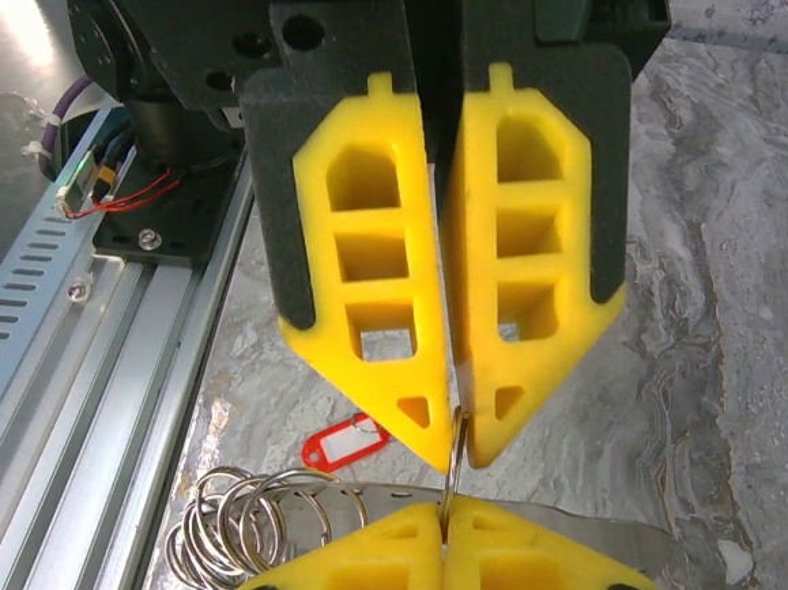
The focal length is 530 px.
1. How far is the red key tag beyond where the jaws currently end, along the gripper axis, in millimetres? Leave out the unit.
160
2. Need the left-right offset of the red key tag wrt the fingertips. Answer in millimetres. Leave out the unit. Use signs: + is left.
49
